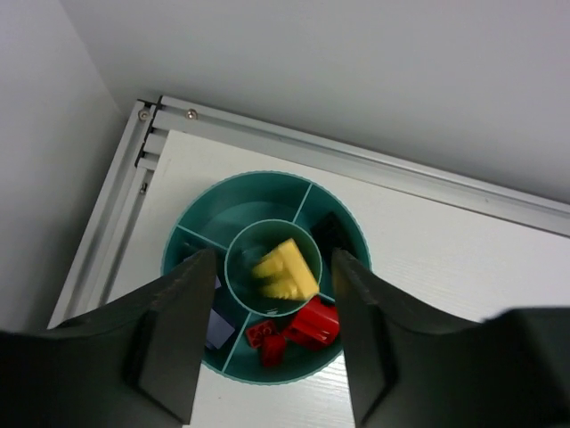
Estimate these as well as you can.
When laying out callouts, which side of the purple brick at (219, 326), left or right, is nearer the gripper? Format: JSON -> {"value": "right"}
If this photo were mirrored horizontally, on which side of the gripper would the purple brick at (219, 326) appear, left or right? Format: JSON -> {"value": "right"}
